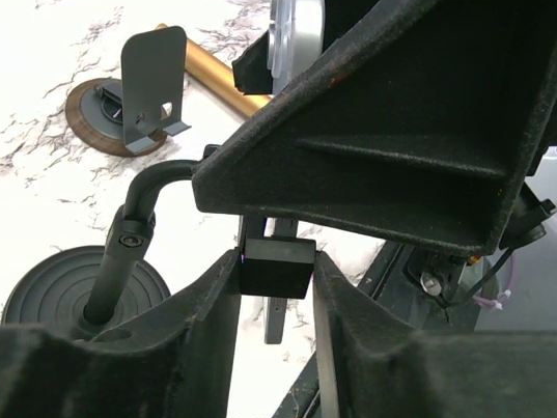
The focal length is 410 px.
[request] is the spot at pixel (361, 47) closer than 100 millimetres to the camera
(yes/no)
[reply] Yes.
[request] From the camera, how far is the spot at pixel (290, 37), in mm?
[reply] 93 millimetres.
[request] How far apart, point to point, are the spot at pixel (361, 47) and the spot at pixel (279, 63), in mm?
[reply] 45 millimetres.
[request] i need the depth for the spot at pixel (341, 119)
(Unit: mm)
[reply] 95 millimetres.
[request] Could you work out the distance between the spot at pixel (290, 37) and the spot at pixel (341, 119), in mm?
[reply] 22 millimetres.
[request] closer to camera: the spot at pixel (38, 89) or the spot at pixel (279, 63)?
[reply] The spot at pixel (279, 63).
